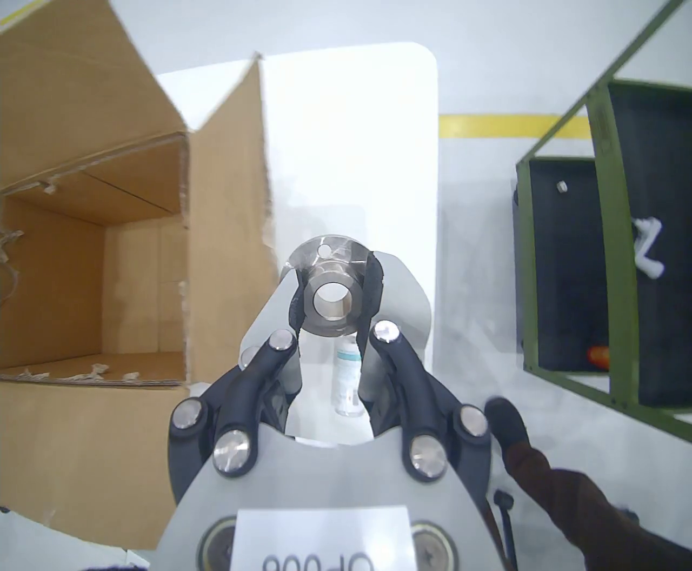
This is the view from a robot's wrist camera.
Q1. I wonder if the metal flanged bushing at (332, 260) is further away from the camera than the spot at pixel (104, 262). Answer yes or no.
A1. No.

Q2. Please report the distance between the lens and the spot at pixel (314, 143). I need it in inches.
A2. Its depth is about 15.4 inches.

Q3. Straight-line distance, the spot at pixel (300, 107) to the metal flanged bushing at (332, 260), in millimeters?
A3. ~381 millimeters

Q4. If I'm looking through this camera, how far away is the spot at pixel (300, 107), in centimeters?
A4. Looks like 40.1 centimeters.

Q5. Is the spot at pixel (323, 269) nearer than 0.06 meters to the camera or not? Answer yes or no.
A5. No.

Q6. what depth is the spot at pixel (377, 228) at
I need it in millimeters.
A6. Maybe 363 millimeters.

